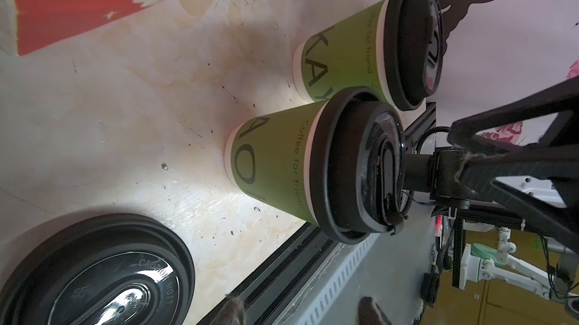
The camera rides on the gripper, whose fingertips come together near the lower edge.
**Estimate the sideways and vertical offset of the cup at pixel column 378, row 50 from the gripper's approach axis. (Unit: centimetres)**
6.1 cm right and 8.3 cm up.

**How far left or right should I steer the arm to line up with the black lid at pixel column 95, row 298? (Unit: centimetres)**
10.0 cm left.

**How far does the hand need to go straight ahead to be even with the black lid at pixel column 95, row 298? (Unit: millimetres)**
24 mm.

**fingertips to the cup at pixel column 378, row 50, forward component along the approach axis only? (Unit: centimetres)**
13.5 cm.

